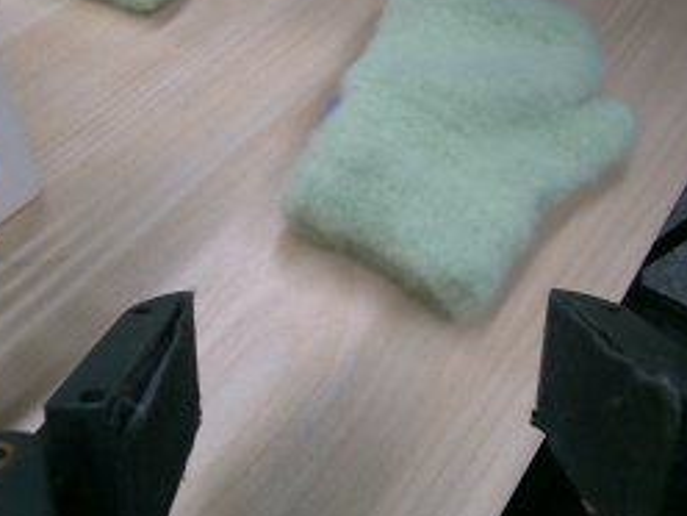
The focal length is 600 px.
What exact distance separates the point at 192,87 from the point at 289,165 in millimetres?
41

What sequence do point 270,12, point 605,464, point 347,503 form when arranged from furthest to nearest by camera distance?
point 270,12, point 347,503, point 605,464

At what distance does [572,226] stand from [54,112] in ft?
0.504

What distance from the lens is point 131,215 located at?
15.8 cm

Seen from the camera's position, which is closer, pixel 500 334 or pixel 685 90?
pixel 500 334

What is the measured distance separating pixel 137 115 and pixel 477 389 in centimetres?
12.2

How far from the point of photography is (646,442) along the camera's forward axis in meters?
0.071

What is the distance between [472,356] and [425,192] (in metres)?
0.043

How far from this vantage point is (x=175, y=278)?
0.150m

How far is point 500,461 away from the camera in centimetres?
13.8

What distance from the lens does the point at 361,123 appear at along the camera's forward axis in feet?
0.514

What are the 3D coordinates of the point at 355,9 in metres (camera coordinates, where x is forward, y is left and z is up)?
(0.215, -0.004, 0.087)

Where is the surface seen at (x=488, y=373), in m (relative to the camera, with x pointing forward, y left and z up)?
(0.150, -0.036, -0.029)

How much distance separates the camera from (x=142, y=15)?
0.649 feet

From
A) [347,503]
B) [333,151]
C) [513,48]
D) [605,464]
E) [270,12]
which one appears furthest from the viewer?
[270,12]

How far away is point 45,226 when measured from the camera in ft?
0.498

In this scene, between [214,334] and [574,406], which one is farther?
[214,334]

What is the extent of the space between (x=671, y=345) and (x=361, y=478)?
7.5 cm

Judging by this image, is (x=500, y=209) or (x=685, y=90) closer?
(x=500, y=209)

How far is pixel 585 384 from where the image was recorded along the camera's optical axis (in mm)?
85

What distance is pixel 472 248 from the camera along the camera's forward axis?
149 millimetres

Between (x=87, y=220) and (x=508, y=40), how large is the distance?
0.132 metres

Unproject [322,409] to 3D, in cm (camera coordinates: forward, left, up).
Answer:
(13.8, 0.5, -3.5)
